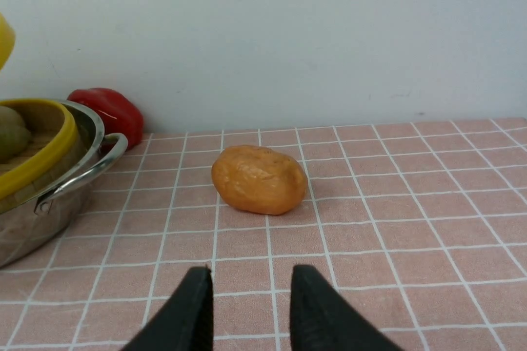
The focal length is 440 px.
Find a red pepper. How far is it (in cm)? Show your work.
Location: (111, 112)
Edge pixels: (85, 89), (142, 137)
Apparent size = √((142 − 85)² + (137 − 89)²) = 75 px
Physical size ≈ 8.6 cm
Depth = focal length × physical size / apparent size = 440 × 8.6 / 75 = 50.5 cm
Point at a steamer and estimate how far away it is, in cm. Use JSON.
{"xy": [18, 171], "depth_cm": 35.7}
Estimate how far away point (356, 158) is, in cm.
49.0
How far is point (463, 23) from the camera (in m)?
0.492
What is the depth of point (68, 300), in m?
0.348
